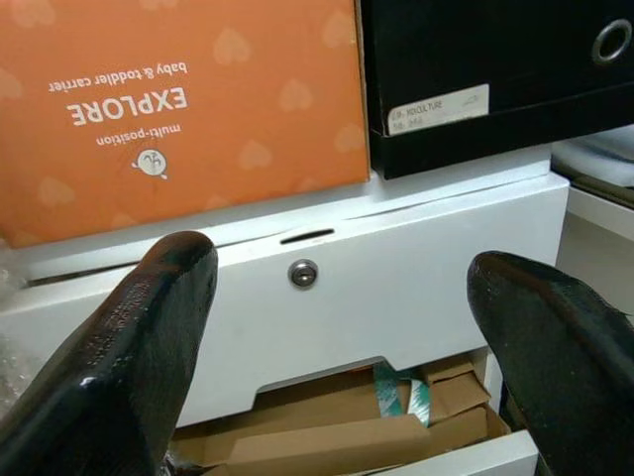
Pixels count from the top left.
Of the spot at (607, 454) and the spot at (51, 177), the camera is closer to the spot at (607, 454).
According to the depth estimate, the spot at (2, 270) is 25 centimetres from the camera.
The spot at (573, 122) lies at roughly 29 centimetres from the camera.
